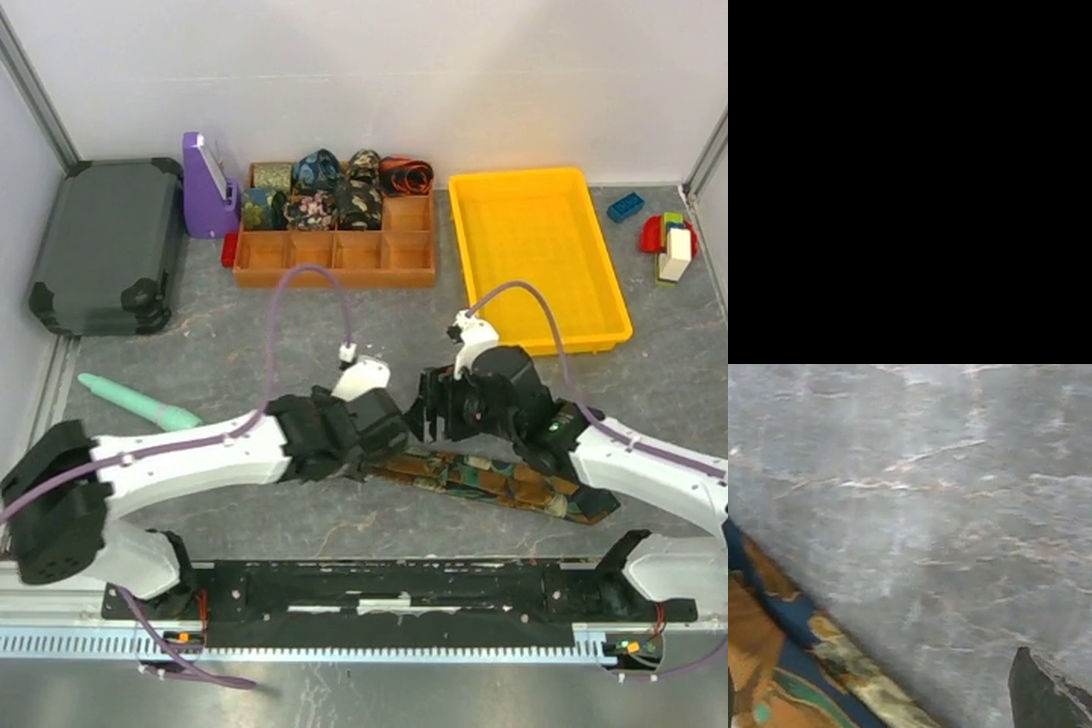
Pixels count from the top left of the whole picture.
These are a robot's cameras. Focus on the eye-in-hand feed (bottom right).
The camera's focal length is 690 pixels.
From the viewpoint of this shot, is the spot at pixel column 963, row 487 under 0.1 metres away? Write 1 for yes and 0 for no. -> 0
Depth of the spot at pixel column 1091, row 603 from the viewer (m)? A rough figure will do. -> 0.22 metres
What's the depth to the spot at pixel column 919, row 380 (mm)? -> 244 millimetres
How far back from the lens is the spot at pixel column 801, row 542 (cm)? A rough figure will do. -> 26 centimetres
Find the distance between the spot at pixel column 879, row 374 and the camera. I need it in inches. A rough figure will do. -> 10 inches
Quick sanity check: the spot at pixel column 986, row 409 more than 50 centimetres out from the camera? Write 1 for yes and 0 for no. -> 0
